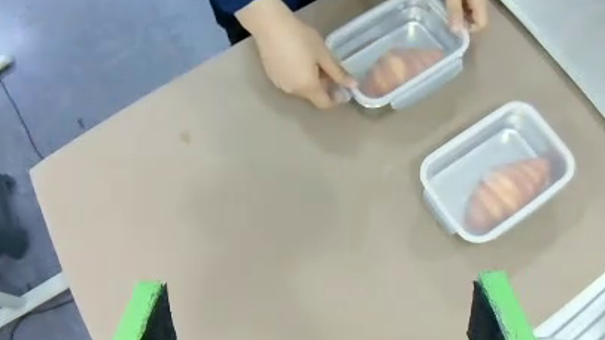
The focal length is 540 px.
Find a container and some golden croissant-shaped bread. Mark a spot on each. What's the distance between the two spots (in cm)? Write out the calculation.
Container: pixel (513, 133), depth: about 74.1 cm
Golden croissant-shaped bread: pixel (517, 184), depth: about 67.2 cm
Gap across the image: about 6.9 cm
Depth gap = 74.1 - 67.2 = 6.9 cm
Distance = sqrt(gap across the image^2 + depth gap^2) = sqrt(6.9^2 + 6.9^2) = 9.8 cm
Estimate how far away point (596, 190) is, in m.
0.70
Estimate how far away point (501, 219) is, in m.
0.68
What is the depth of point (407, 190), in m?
0.73
